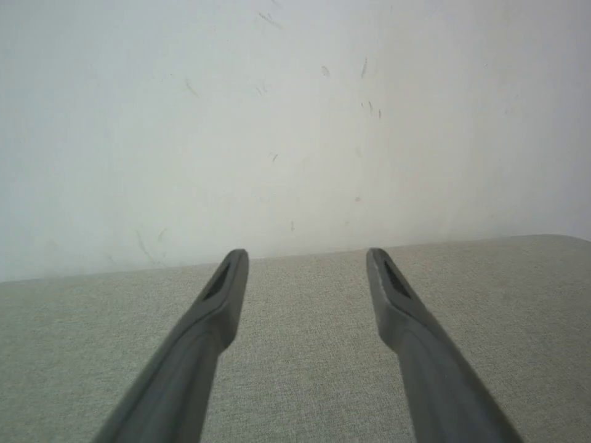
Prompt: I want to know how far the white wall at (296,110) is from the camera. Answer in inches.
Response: Close to 18.8 inches.

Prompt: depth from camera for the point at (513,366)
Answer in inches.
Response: That's 9.5 inches.

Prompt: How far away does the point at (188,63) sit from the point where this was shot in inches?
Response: The point at (188,63) sits about 16.9 inches away.

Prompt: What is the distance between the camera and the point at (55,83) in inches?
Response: Approximately 16.4 inches.

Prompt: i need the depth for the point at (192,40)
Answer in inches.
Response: Roughly 16.5 inches from the viewpoint.

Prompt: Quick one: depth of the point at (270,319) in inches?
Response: Depth: 12.1 inches.

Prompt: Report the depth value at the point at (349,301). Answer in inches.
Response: Somewhere near 13.0 inches.

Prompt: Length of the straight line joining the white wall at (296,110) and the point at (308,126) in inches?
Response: Around 1.3 inches.

